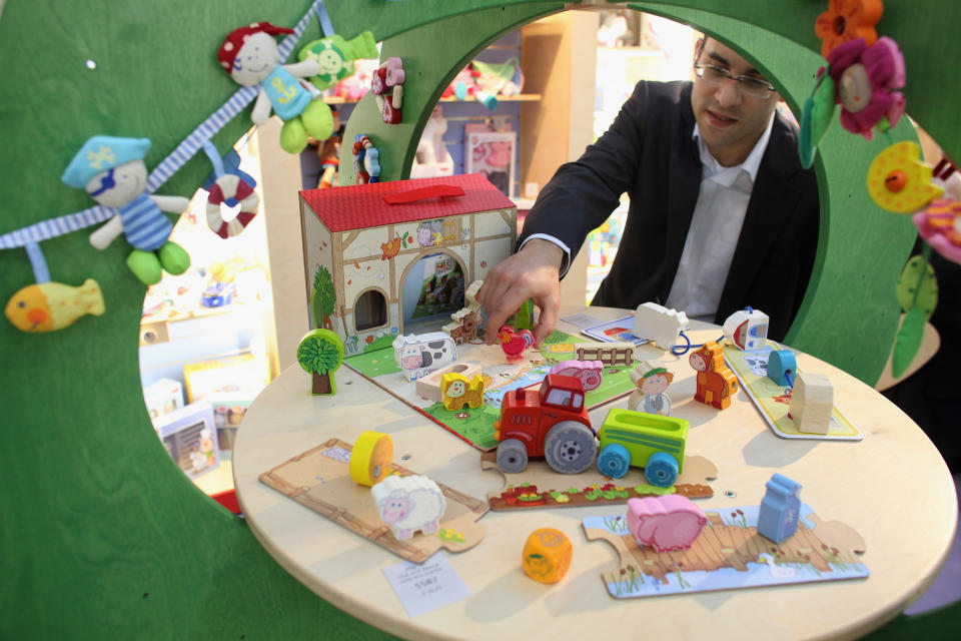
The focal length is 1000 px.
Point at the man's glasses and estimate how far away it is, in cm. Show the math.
Location: (741, 80)
Edges: (694, 67), (773, 92)
Span in pixels = sqrt((773 - 694)^2 + (92 - 67)^2) = 83 px
Real span: about 12.5 cm
Depth = focal length * real span / span in pixels = 1000 * 12.5 / 83 = 150.6 cm
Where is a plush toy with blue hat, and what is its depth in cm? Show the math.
Location: (130, 203)
Edges: (90, 138), (173, 273)
Span in pixels = sqrt((173 - 90)^2 + (273 - 138)^2) = 158 px
Real span: about 14.4 cm
Depth = focal length * real span / span in pixels = 1000 * 14.4 / 158 = 91.1 cm
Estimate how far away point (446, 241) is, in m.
1.322
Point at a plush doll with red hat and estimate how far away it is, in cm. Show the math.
Location: (276, 84)
Edges: (235, 29), (317, 139)
Span in pixels = sqrt((317 - 235)^2 + (139 - 29)^2) = 137 px
Real span: about 13.1 cm
Depth = focal length * real span / span in pixels = 1000 * 13.1 / 137 = 95.6 cm
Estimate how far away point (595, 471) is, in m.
0.998
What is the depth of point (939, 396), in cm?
163.3
